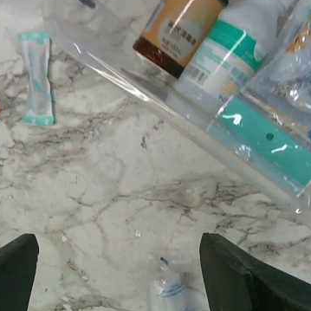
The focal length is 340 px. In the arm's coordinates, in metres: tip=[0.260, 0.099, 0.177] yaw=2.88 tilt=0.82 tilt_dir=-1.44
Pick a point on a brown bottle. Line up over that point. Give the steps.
Brown bottle: at (177, 22)
Going straight down, the gripper lands at: (193, 193)
Error right in the image: about -0.003 m
Error up in the image: about 0.127 m
Image right, in the arm's axes = (cos(yaw), sin(yaw)) = (cos(2.88), sin(2.88)) = (-0.966, 0.259)
Image up, in the arm's axes = (-sin(yaw), cos(yaw)) = (-0.259, -0.966)
Move = error right * image right + error up * image up = -0.003 * (-0.966, 0.259) + 0.127 * (-0.259, -0.966) = (-0.030, -0.123) m
New position = tip + move = (0.260, 0.099) + (-0.030, -0.123) = (0.230, -0.024) m
Distance to move = sqrt((-0.030)^2 + (-0.123)^2) = 0.127 m
Lined up already (within 0.02 m)? 0.127 >= 0.02, so no
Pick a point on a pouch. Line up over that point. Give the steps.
Pouch: at (310, 82)
Going straight down, the gripper lands at: (193, 193)
Error right in the image: about 0.083 m
Error up in the image: about 0.081 m
Image right, in the arm's axes = (cos(yaw), sin(yaw)) = (cos(2.88), sin(2.88)) = (-0.966, 0.259)
Image up, in the arm's axes = (-sin(yaw), cos(yaw)) = (-0.259, -0.966)
Move = error right * image right + error up * image up = 0.083 * (-0.966, 0.259) + 0.081 * (-0.259, -0.966) = (-0.101, -0.057) m
New position = tip + move = (0.260, 0.099) + (-0.101, -0.057) = (0.159, 0.042) m
Distance to move = sqrt((-0.101)^2 + (-0.057)^2) = 0.116 m
Lined up already (within 0.02 m)? 0.116 >= 0.02, so no
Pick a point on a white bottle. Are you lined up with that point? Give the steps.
White bottle: at (226, 49)
Going straight down, the gripper lands at: (193, 193)
Error right in the image: about 0.031 m
Error up in the image: about 0.106 m
Image right, in the arm's axes = (cos(yaw), sin(yaw)) = (cos(2.88), sin(2.88)) = (-0.966, 0.259)
Image up, in the arm's axes = (-sin(yaw), cos(yaw)) = (-0.259, -0.966)
Move = error right * image right + error up * image up = 0.031 * (-0.966, 0.259) + 0.106 * (-0.259, -0.966) = (-0.057, -0.094) m
New position = tip + move = (0.260, 0.099) + (-0.057, -0.094) = (0.203, 0.005) m
Distance to move = sqrt((-0.057)^2 + (-0.094)^2) = 0.110 m
Lined up (within 0.02 m)? 0.110 >= 0.02, so no
